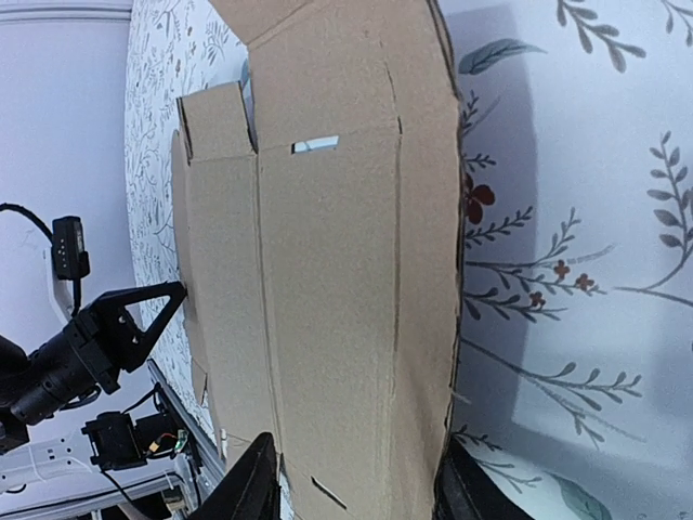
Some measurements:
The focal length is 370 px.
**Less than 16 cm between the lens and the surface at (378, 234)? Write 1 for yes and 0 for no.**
1

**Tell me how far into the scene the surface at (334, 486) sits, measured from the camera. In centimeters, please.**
The surface at (334, 486) sits about 16 cm away.

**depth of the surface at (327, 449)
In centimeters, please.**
Around 16 cm.

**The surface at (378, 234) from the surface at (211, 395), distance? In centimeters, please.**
Around 25 cm, point to point.

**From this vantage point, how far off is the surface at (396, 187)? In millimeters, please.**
Estimated at 108 mm.

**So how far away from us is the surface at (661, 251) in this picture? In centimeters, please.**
I'd say 6 cm.

